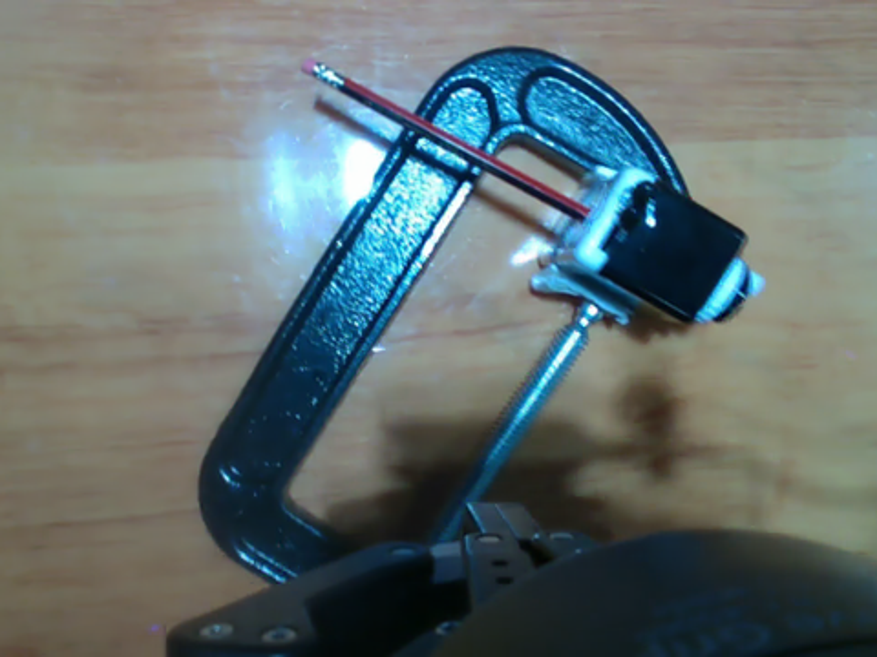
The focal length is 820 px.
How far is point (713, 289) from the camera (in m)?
0.34
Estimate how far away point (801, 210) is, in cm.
41.5
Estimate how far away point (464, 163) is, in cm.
40.6
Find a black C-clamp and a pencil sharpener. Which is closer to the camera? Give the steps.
Black C-clamp: pixel (517, 93), depth ~ 39.9 cm
Pencil sharpener: pixel (647, 256), depth ~ 33.6 cm
Comparison: 33.6 < 39.9
Closer: pencil sharpener
